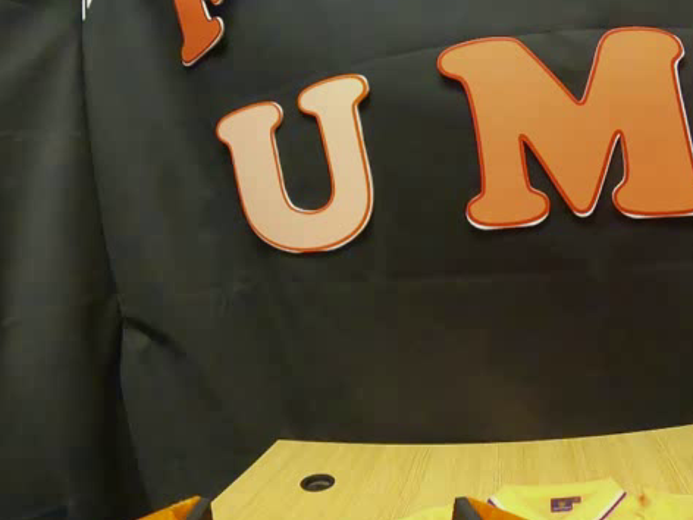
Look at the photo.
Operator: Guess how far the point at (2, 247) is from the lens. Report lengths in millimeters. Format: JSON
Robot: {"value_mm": 705}
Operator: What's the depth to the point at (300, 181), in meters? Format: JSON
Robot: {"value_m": 0.787}
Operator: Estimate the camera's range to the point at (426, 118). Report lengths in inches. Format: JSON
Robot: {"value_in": 27.1}
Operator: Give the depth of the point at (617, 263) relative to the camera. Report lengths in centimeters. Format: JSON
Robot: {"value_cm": 62.9}
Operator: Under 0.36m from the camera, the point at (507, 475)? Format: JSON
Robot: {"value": false}
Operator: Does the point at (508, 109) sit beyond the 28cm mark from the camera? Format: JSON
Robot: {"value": true}
